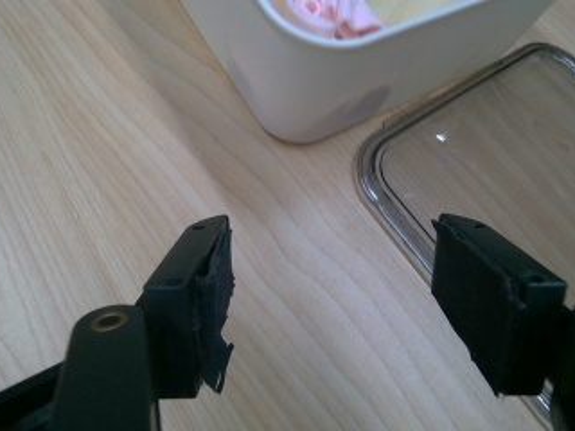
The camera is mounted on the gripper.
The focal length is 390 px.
What distance is there between the spot at pixel (187,369) and the tray wall at (351,81)? The 3D distance between the spot at pixel (187,369) and the tray wall at (351,81) comes to 131mm.
hey which is further back, the tray wall at (351,81) or the spot at pixel (187,369) Of the tray wall at (351,81) and the spot at pixel (187,369), the more distant from the viewpoint is the tray wall at (351,81).
What's the distance to the spot at pixel (239,264) from the camera position? The photo places the spot at pixel (239,264) at a depth of 179mm.
What's the depth of the spot at pixel (424,216) in this frame? From the viewpoint of this photo, the spot at pixel (424,216) is 203mm away.
Please report how much more distance separates the camera from the spot at pixel (266,228) than from the spot at pixel (252,27). The distance from the camera to the spot at pixel (266,228) minus the distance to the spot at pixel (252,27) comes out to 32mm.
How far is it from the spot at pixel (266,228) over to the spot at pixel (99,38)? The vector from the spot at pixel (266,228) to the spot at pixel (99,38) has a length of 141mm.
I'd like the distance from the camera to the spot at pixel (390,252). From the lens, the spot at pixel (390,252) is about 193mm away.
Measure the spot at pixel (252,27) to the spot at pixel (390,252), straight line. The Euclidean distance from the spot at pixel (252,27) to the spot at pixel (390,252) measures 120mm.
